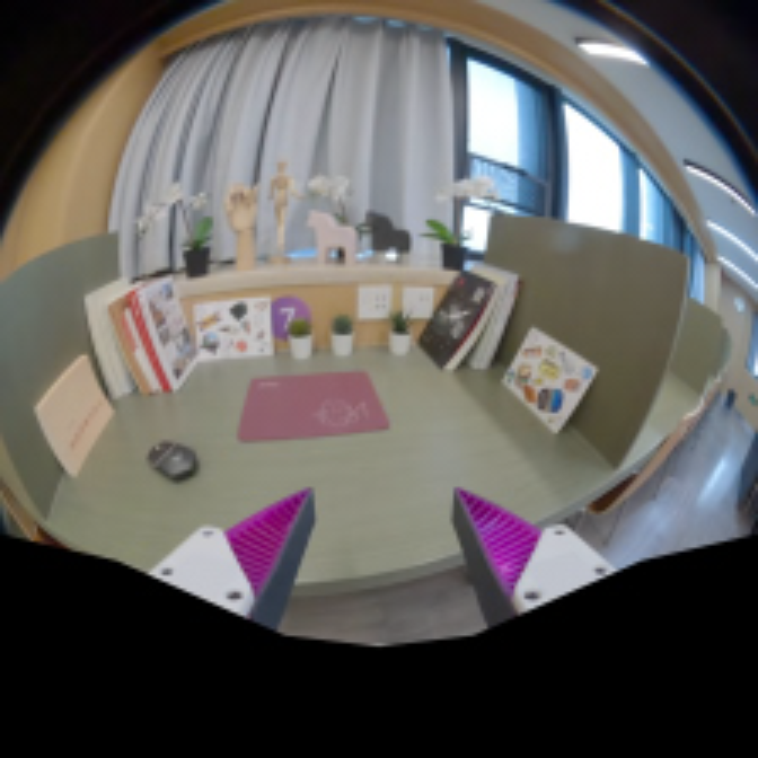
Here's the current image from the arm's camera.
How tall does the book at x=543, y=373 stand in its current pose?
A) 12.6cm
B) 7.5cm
A

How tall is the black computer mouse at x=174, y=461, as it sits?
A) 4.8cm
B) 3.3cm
B

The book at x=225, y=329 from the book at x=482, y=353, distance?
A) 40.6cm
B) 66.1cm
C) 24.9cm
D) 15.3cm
B

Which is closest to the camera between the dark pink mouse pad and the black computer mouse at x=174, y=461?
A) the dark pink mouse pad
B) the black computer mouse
B

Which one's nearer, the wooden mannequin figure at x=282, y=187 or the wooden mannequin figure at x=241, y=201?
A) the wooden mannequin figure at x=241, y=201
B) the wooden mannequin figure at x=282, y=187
A

